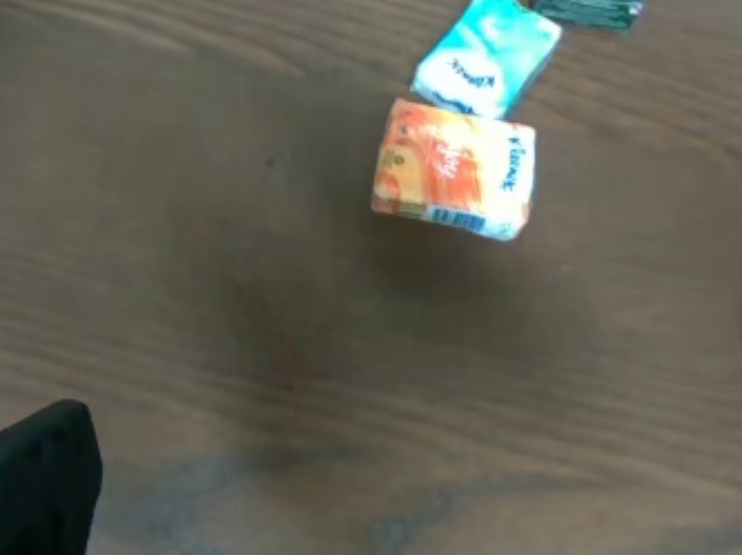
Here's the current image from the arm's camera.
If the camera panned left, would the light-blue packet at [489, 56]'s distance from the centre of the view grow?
yes

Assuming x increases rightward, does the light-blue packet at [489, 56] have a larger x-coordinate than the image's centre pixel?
yes

